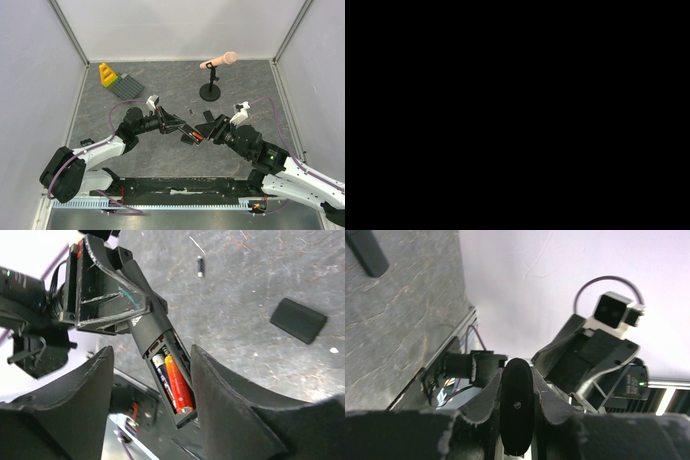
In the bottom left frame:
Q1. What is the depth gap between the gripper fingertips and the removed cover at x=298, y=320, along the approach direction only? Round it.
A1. ~12 cm

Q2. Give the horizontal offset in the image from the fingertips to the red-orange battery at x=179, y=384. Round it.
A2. right: 2 cm

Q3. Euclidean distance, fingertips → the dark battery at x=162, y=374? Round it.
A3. ~4 cm

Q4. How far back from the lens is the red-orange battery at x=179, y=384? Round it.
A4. ~17 cm

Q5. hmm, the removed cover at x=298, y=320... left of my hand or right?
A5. right

